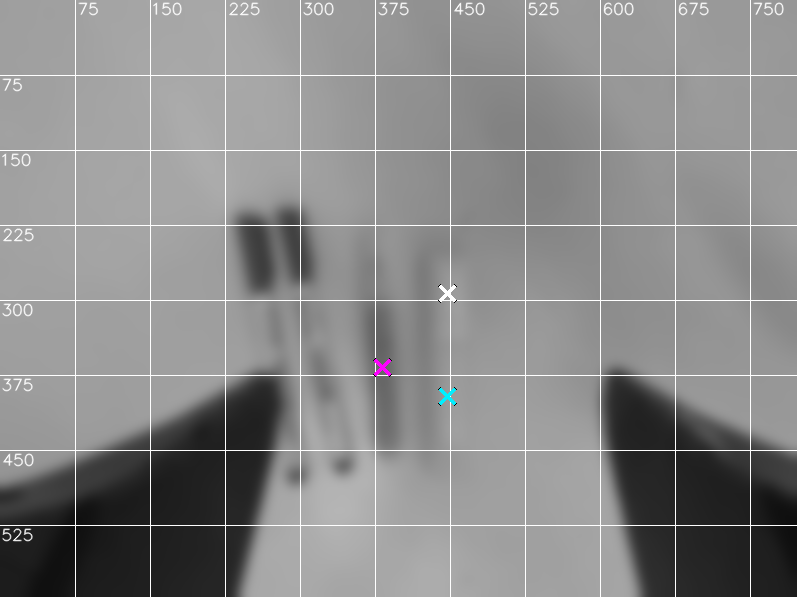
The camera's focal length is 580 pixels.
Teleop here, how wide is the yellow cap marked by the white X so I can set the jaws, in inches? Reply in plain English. Approximately 0.9 inches.
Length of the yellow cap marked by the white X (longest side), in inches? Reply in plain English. around 1.8 inches
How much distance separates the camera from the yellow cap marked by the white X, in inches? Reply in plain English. Close to 11.7 inches.
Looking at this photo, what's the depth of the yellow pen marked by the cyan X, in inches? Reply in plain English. Roughly 12.0 inches.
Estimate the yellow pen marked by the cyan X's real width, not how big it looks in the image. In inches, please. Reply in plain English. 0.9 inches wide.
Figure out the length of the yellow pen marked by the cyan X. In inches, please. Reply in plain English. Approximately 4.6 inches.
